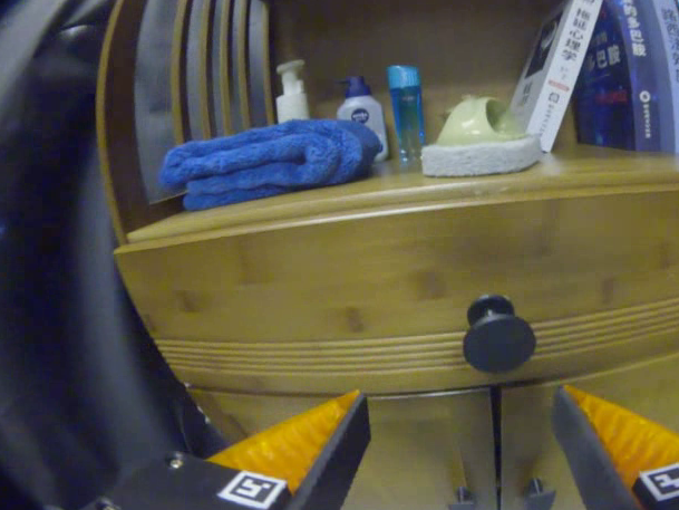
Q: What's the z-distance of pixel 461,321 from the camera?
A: The camera is 0.207 meters from pixel 461,321.
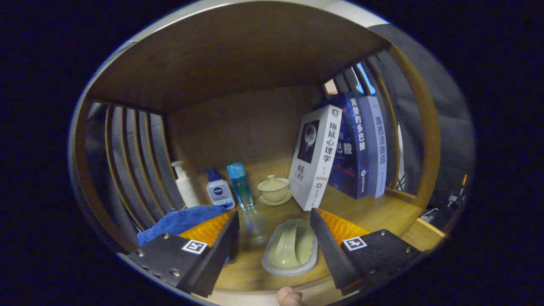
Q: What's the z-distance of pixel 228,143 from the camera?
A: The camera is 0.392 meters from pixel 228,143.
